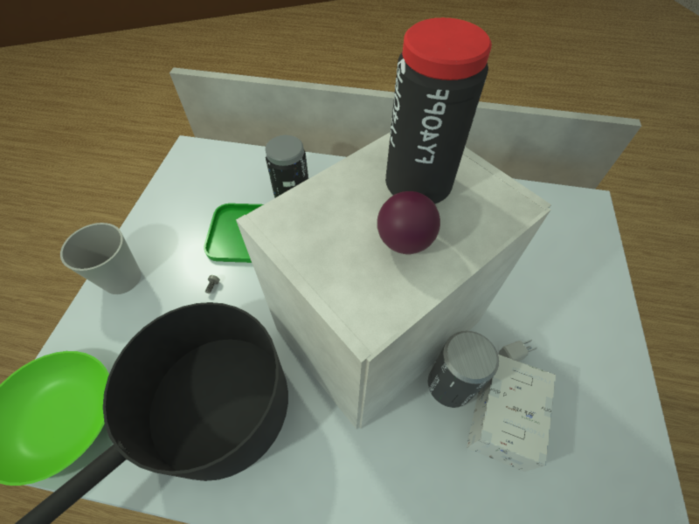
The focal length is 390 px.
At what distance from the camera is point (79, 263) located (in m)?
0.615

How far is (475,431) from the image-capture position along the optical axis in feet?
1.654

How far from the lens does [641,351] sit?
60.1 cm

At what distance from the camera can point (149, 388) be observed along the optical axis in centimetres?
54.7

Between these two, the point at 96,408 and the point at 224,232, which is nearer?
the point at 96,408

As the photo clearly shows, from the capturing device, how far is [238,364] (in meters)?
0.585

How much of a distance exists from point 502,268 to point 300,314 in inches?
9.13

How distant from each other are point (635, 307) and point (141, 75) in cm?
264.4

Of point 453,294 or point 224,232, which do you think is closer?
point 453,294

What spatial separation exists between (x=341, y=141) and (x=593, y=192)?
531mm

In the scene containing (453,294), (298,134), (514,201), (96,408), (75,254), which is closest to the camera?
(453,294)

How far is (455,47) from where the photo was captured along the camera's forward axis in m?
0.287

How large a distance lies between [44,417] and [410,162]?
595 millimetres

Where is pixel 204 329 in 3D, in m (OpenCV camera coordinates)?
(-0.210, 0.098, 0.570)

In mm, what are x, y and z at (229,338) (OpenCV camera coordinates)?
(-184, 117, 604)

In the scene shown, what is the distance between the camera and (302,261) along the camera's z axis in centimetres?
36.8

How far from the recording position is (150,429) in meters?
0.536

